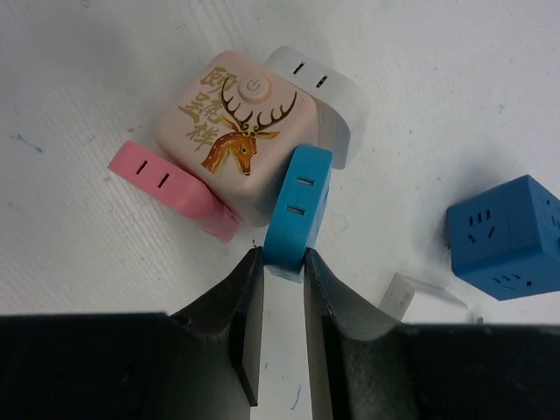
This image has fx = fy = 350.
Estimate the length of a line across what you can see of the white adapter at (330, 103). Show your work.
Physical size ≈ 5.7 cm
Opposite edges: (292, 48), (360, 146)
Size in pixels = √((360 − 292)² + (146 − 48)²) = 119 px
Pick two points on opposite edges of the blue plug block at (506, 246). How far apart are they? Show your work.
Physical size ≈ 8.2 cm
Opposite edges: (501, 185), (511, 298)
Size in pixels = √((511 − 501)² + (298 − 185)²) = 113 px
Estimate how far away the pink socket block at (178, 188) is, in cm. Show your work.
Physical size ≈ 1.6 cm
Opposite edges: (168, 206), (188, 173)
Size in pixels = √((188 − 168)² + (206 − 173)²) = 39 px
Distance = focal length × physical size ÷ size in pixels = 350 × 1.6 ÷ 39 = 14.4 cm
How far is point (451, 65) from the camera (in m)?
0.234
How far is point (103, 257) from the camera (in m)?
0.211
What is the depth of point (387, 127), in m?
0.235
